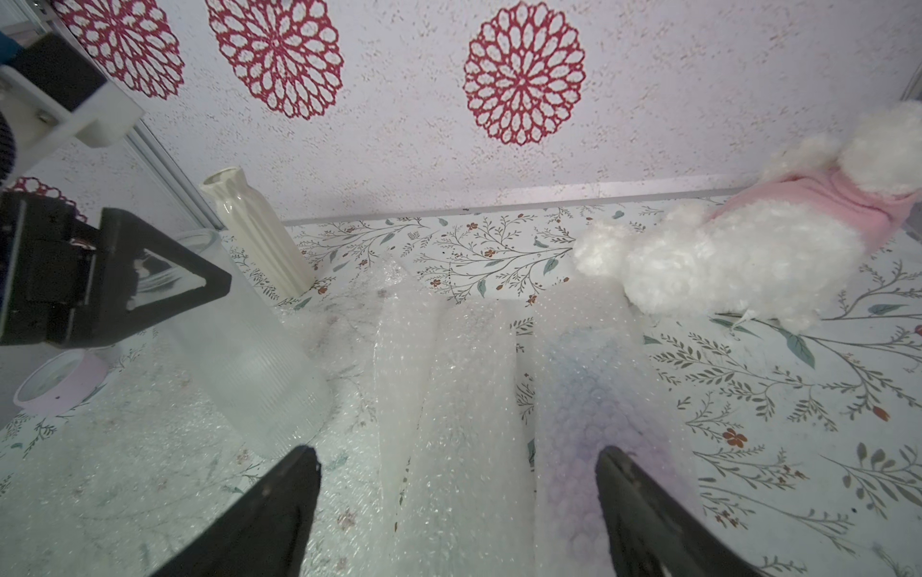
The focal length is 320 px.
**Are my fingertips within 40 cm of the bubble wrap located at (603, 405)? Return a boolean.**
True

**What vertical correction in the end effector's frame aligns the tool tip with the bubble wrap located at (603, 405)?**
7.2 cm down

